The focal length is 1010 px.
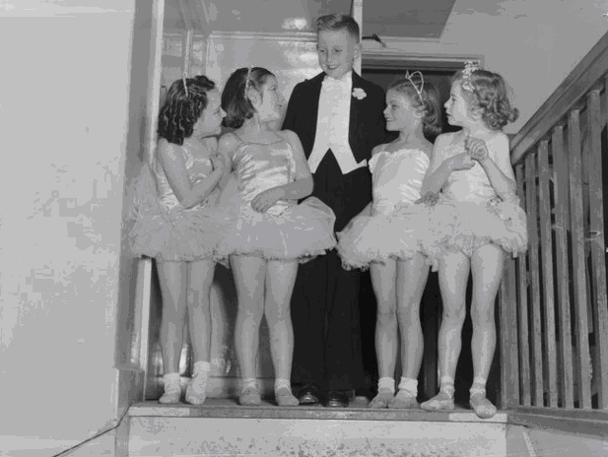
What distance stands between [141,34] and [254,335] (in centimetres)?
102

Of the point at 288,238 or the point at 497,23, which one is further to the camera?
the point at 497,23

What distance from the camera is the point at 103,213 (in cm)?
292

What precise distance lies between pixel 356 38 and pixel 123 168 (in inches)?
41.7

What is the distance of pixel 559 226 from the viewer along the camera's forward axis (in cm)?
279

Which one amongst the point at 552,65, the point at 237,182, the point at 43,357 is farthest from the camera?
the point at 552,65

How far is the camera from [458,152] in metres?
3.20

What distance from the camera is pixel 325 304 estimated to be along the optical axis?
11.4 ft

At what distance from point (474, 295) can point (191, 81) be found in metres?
1.18

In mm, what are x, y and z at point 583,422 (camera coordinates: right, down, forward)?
(653, 452, 2350)

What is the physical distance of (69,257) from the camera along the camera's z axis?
114 inches

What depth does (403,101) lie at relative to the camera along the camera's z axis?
11.3 ft

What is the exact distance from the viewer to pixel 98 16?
2988 millimetres

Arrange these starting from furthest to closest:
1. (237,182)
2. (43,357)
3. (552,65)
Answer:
(552,65) → (237,182) → (43,357)

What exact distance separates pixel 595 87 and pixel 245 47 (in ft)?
7.37

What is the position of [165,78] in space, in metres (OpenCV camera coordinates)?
(-0.50, -0.55, 3.66)

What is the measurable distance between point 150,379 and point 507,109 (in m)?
1.52

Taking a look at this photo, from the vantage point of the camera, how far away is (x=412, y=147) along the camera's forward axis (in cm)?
338

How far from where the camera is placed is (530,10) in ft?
16.7

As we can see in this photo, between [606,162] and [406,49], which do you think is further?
[406,49]

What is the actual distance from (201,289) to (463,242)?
846 mm

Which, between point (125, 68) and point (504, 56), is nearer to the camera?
point (125, 68)

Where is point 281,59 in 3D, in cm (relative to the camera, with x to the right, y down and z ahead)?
(-10, -73, 434)
